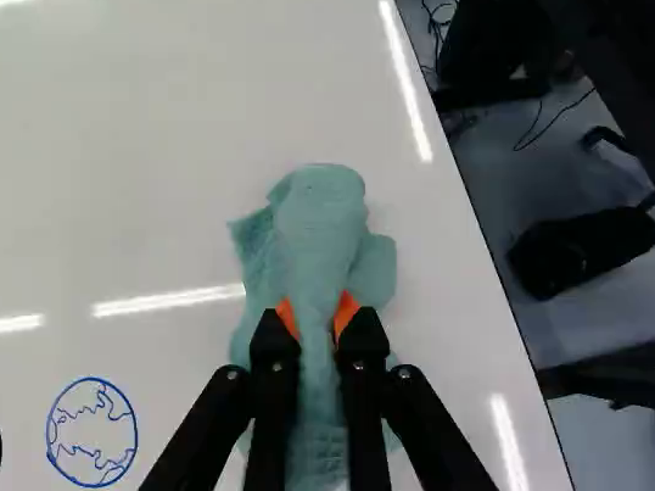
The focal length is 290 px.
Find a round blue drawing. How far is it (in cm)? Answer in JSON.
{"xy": [91, 438], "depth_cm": 24.0}
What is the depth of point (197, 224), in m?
0.291
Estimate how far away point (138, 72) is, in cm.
34.3
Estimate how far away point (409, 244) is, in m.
0.282
